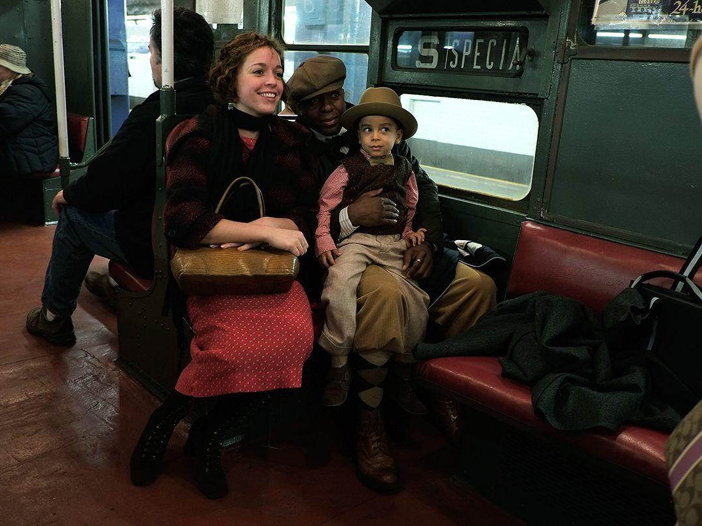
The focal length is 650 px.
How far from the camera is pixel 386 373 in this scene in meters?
2.63

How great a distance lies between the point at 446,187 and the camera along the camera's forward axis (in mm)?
3413

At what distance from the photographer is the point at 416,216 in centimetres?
302

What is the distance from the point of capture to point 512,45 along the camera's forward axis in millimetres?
2984

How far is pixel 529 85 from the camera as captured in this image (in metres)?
2.93

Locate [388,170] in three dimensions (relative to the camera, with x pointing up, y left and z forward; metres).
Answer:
(0.41, -0.17, 2.89)

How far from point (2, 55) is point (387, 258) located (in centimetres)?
450

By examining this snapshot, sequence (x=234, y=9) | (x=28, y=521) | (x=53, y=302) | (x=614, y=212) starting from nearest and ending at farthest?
(x=28, y=521)
(x=614, y=212)
(x=53, y=302)
(x=234, y=9)

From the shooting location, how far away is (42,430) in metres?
2.76

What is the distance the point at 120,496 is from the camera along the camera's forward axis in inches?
93.1

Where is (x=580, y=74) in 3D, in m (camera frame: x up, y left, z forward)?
(0.79, -0.96, 2.72)

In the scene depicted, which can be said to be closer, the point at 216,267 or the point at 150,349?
the point at 216,267

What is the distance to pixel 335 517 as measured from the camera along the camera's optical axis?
2342 millimetres

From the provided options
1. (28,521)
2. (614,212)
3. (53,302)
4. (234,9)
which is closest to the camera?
(28,521)

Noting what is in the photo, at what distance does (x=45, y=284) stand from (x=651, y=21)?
3.23 meters

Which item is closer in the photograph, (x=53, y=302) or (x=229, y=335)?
(x=229, y=335)

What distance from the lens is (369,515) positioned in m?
2.36

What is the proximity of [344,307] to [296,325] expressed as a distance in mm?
249

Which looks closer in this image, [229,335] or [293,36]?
[229,335]

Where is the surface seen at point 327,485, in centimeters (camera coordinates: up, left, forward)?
(-86, 9, 254)

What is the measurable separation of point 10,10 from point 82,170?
1.77 m

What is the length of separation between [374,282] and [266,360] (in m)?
0.56

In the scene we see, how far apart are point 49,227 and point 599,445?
17.8 ft
